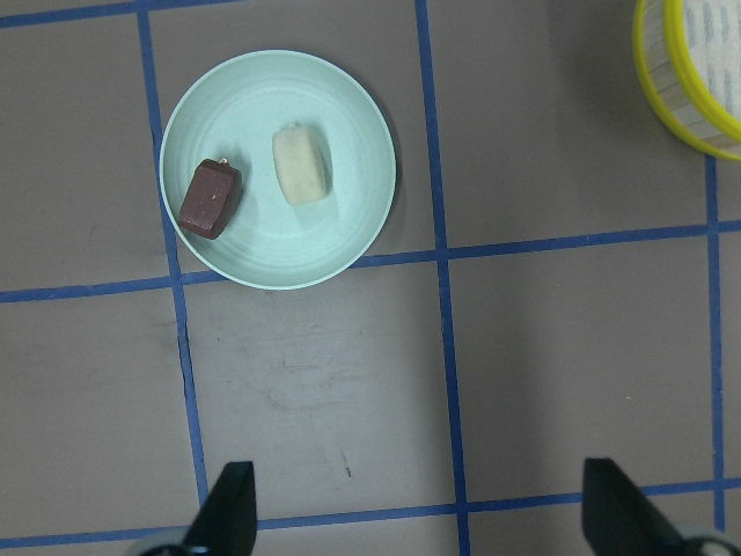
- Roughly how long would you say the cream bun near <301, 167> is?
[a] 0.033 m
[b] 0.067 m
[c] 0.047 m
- b
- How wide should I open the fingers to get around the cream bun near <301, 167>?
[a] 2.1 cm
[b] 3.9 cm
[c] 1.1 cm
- b
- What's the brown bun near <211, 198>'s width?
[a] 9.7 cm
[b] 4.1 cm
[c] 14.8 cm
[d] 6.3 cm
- b
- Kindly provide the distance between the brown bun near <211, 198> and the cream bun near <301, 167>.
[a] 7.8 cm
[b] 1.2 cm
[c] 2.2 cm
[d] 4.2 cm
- a
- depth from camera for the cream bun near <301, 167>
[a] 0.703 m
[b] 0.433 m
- b
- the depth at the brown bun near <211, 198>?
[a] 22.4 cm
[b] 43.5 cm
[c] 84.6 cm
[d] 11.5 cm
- b
